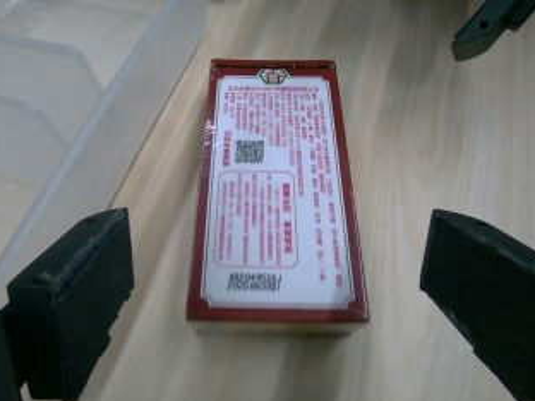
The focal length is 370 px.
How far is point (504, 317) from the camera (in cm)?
7.1
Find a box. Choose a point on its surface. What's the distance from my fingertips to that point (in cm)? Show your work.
Where the fingertips would meet: at (277, 230), depth ~ 11.4 cm
Box: at (276, 278), depth ~ 12.4 cm
Forward = object depth - fingertip depth = 12.4 - 11.4 = 1.0 cm
Right of the fingertips ~ 0.1 cm
Down from the fingertips ~ 1.7 cm
Distance = sqrt(forward**2 + right**2 + down**2) = sqrt(1.0**2 + 0.1**2 + 1.7**2) = 2.0 cm
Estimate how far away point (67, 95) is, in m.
0.142
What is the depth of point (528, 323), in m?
0.065
